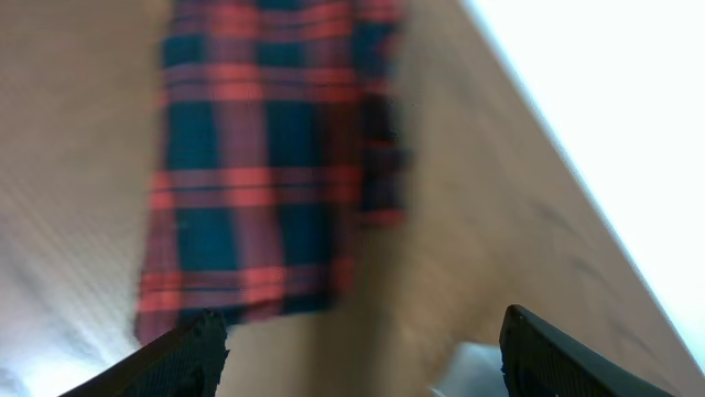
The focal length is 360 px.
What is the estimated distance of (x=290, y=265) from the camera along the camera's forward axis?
11.41 inches

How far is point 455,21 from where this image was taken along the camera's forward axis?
0.446 metres

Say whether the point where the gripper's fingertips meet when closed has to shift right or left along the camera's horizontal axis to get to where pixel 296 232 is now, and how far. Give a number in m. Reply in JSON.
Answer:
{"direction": "left", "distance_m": 0.046}

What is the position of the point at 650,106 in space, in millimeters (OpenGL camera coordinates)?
(334, 105, -399)

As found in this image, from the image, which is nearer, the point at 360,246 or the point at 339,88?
the point at 339,88

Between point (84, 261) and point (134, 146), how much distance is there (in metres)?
0.094

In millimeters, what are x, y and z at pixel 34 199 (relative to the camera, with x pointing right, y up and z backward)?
(-229, 0, -253)

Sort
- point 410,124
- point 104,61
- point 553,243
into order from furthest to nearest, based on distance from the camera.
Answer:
point 553,243
point 410,124
point 104,61

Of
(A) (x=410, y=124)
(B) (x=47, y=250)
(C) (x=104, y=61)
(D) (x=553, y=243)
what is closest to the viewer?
(B) (x=47, y=250)

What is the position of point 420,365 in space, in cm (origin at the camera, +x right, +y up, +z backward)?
(6.6, -16.8, -36.0)

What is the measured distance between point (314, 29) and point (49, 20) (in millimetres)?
202

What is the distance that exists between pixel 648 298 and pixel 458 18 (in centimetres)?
49.6

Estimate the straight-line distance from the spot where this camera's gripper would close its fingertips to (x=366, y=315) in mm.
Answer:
261

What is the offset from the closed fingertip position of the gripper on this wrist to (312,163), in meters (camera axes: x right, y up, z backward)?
(-0.034, 0.062, -0.196)

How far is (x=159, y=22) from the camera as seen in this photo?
303mm

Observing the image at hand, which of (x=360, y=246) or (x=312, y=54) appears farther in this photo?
(x=360, y=246)

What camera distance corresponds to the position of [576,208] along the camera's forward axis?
1.610ft

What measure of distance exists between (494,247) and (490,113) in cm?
16.8

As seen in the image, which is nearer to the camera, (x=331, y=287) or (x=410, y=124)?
(x=331, y=287)

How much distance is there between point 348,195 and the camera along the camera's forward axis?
31.2cm

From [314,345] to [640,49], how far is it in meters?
0.450

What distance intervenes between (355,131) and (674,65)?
0.342 metres

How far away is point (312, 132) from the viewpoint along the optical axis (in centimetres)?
29.1

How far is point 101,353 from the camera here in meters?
0.257

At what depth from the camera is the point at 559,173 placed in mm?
486

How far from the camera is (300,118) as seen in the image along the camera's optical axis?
28.8cm

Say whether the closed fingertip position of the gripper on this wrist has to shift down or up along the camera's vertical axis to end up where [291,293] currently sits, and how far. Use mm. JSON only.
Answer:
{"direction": "down", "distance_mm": 44}
